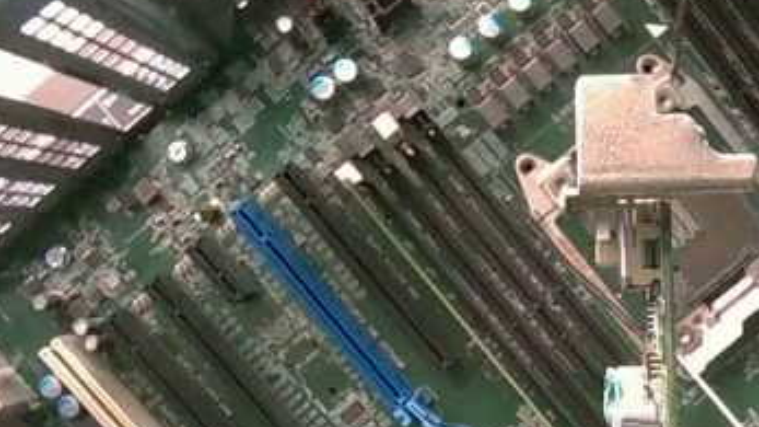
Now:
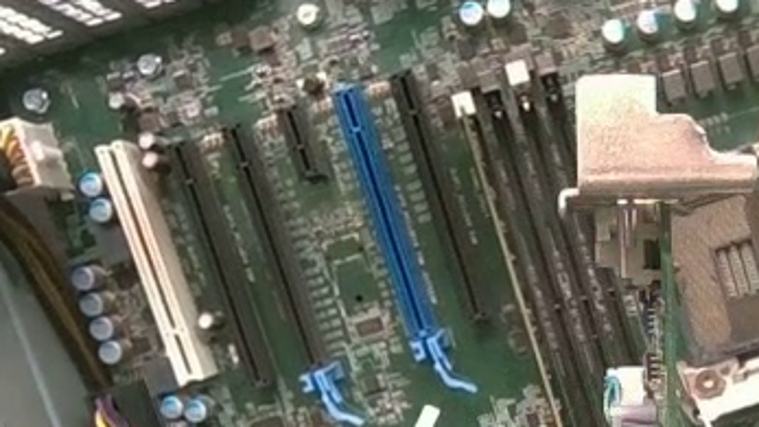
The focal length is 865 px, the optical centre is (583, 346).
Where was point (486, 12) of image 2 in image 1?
[336, 80]
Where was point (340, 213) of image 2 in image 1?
[283, 320]
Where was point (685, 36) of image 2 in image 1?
[530, 23]
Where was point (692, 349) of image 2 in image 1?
hidden
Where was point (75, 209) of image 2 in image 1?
[47, 413]
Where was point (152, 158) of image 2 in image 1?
[93, 341]
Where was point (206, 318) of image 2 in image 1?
out of view
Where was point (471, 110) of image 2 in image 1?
[357, 178]
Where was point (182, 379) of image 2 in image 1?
out of view
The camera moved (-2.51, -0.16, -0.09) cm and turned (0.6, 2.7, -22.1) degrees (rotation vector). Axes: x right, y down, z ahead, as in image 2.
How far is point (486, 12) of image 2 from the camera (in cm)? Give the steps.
In image 1: (336, 80)
Lens distortion: small
Corrected for the turn = (336, 80) rotated by (-0.6, -2.7, 22.1) degrees = (412, 5)
Disparity in x = 412 - 486 = -74 px
Pixels from centre = 412 - 583 = -171 px
Depth = (focal length · move right - pixels from centre · move ahead) / disparity = (865 · (-2.51) - (-171) · (-0.09)) / (-74) = (-2171.15 - 15.39) / (-74) = -2186.54 / (-74) = 29.5 cm
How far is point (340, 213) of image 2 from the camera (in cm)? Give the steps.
In image 1: (283, 320)
Lens distortion: small
Corrected for the turn = (283, 320) rotated by (-0.6, -2.7, 22.1) degrees = (269, 208)
Disparity in x = 269 - 340 = -71 px
Pixels from centre = 269 - 583 = -314 px
Depth = (focal length · move right - pixels from centre · move ahead) / disparity = (865 · (-2.51) - (-314) · (-0.09)) / (-71) = (-2171.15 - 28.26) / (-71) = -2199.41 / (-71) = 31.0 cm
